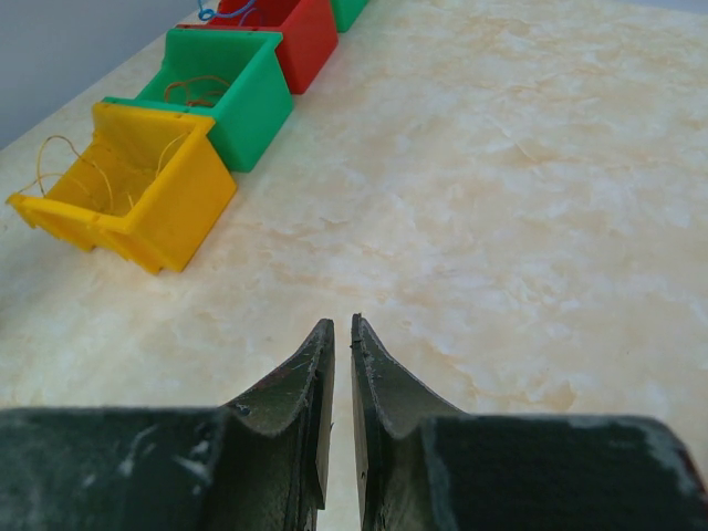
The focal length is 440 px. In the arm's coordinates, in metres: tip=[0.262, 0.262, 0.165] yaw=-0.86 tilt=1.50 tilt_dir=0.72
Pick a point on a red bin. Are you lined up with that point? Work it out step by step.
Red bin: pixel (305, 22)
Going straight down, the gripper lands at: (393, 441)
Gap right in the image ~ -0.057 m
Gap up in the image ~ 0.394 m
Image right, in the arm's axes = (cos(yaw), sin(yaw)) = (cos(-0.86), sin(-0.86)) = (0.652, -0.758)
Image up, in the arm's axes = (-sin(yaw), cos(yaw)) = (0.758, 0.652)
Move = gap right * image right + gap up * image up = -0.057 * (0.652, -0.758) + 0.394 * (0.758, 0.652) = (0.261, 0.300) m
New position = tip + move = (0.262, 0.262) + (0.261, 0.300) = (0.523, 0.562) m
Length of the move = sqrt(0.261**2 + 0.300**2) = 0.398 m
Lined up (within 0.02 m)? 0.398 >= 0.02, so no
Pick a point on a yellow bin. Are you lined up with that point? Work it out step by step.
Yellow bin: pixel (118, 179)
Going straight down, the gripper lands at: (393, 441)
Gap right in the image ~ -0.274 m
Gap up in the image ~ 0.275 m
Image right, in the arm's axes = (cos(yaw), sin(yaw)) = (cos(-0.86), sin(-0.86)) = (0.652, -0.758)
Image up, in the arm's axes = (-sin(yaw), cos(yaw)) = (0.758, 0.652)
Move = gap right * image right + gap up * image up = -0.274 * (0.652, -0.758) + 0.275 * (0.758, 0.652) = (0.030, 0.387) m
New position = tip + move = (0.262, 0.262) + (0.030, 0.387) = (0.292, 0.649) m
Length of the move = sqrt(0.030**2 + 0.387**2) = 0.388 m
Lined up (within 0.02 m)? 0.388 >= 0.02, so no
